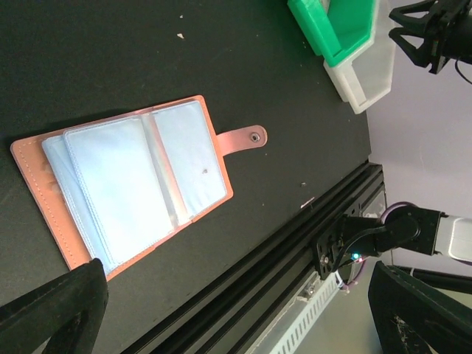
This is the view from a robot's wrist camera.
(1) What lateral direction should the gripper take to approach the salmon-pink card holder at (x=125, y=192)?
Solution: left
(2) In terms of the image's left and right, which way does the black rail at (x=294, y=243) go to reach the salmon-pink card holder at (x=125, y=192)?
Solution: left
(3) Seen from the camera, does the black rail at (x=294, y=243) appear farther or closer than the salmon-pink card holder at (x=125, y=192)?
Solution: farther
